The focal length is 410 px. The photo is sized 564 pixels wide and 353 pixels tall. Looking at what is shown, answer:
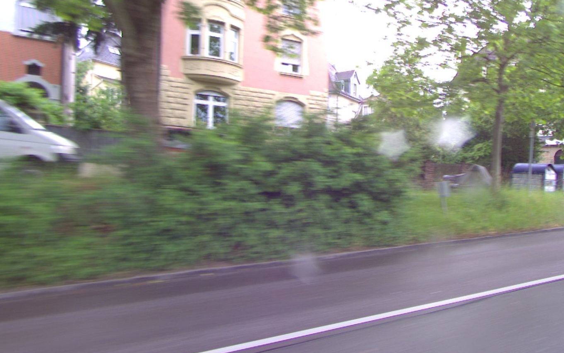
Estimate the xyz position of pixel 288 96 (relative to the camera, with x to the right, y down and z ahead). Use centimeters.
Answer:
(36, -438, 2325)

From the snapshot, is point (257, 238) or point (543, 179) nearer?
point (257, 238)

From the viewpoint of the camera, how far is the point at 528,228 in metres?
11.1

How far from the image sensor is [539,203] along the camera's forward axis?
12.7 m

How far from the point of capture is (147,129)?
24.7 ft

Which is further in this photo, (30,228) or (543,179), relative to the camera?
(543,179)

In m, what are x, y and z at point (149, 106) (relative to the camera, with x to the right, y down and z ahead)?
(-2.72, -1.40, 8.68)

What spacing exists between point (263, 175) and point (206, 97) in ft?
63.9

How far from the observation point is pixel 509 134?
25.6 m

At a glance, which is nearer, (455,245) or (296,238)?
(296,238)

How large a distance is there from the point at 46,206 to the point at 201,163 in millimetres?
2331

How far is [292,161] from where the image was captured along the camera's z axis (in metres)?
7.24

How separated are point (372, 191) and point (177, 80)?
14.6m

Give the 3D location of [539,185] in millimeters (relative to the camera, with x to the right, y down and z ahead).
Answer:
(9393, 300, 14204)

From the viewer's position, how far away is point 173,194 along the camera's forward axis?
22.7ft

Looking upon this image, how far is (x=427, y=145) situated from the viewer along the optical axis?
23.1 meters

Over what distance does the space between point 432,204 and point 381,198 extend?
222cm

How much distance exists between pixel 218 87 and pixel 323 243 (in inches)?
605

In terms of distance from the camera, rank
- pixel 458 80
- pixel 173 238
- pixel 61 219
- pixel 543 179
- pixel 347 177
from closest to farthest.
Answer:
1. pixel 173 238
2. pixel 61 219
3. pixel 347 177
4. pixel 458 80
5. pixel 543 179

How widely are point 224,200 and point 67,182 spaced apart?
3.48 metres

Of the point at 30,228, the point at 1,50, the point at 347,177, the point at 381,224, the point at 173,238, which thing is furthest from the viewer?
the point at 1,50

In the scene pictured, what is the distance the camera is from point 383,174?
324 inches

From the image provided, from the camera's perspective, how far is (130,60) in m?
8.32
